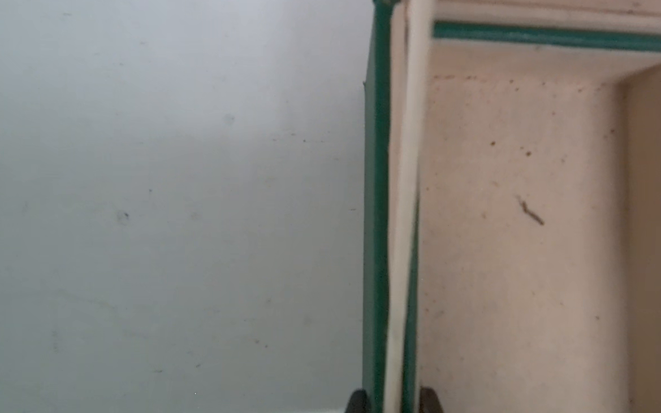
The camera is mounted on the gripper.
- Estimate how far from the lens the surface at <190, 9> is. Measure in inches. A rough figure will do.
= 6
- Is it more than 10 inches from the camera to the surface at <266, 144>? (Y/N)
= N.
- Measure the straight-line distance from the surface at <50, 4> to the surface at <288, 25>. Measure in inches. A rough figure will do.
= 3
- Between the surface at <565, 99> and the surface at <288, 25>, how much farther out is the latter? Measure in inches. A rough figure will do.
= 2
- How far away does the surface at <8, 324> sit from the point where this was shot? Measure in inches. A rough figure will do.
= 6
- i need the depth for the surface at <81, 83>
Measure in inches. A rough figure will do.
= 6
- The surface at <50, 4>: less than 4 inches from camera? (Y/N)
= N.
